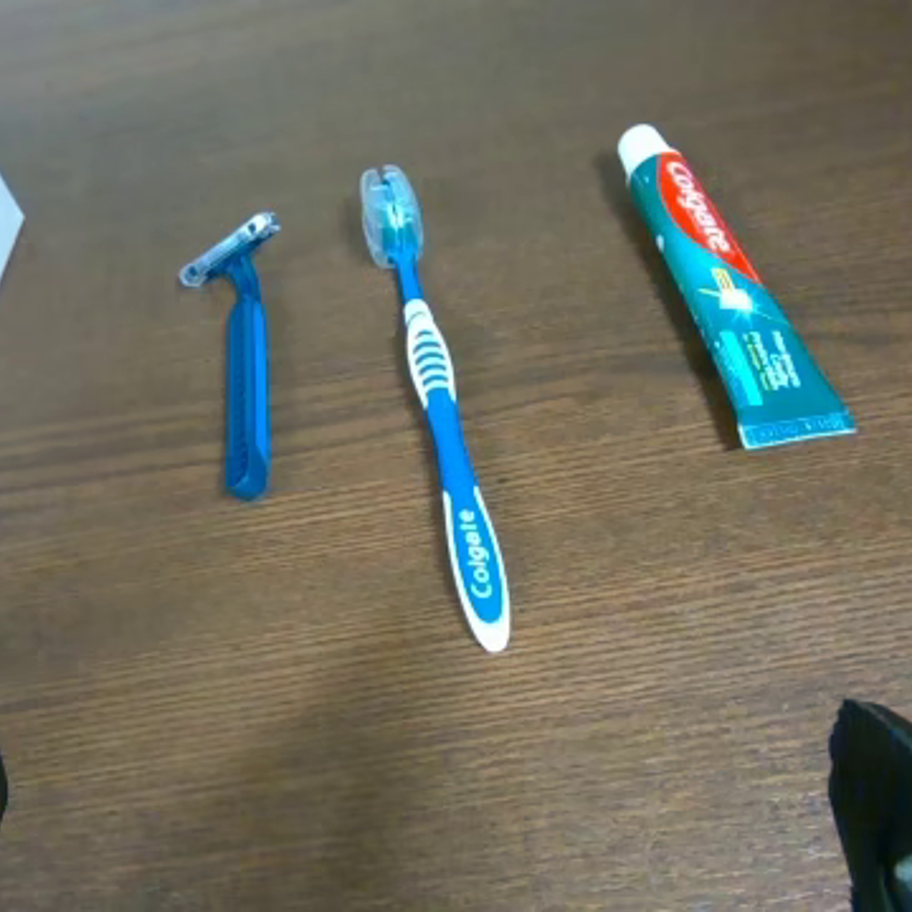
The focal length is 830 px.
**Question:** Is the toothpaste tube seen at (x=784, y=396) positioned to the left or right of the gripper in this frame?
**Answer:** Looks like right.

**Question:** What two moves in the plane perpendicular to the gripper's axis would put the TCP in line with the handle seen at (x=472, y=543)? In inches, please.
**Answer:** It's 0.8 in right and 1.9 in down.

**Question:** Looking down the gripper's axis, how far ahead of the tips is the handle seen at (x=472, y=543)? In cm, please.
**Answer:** 12.8 cm forward.

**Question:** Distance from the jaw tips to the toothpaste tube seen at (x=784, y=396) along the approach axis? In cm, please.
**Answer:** Close to 15.8 cm.

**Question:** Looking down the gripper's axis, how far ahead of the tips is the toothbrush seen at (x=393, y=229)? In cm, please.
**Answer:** 23.9 cm.

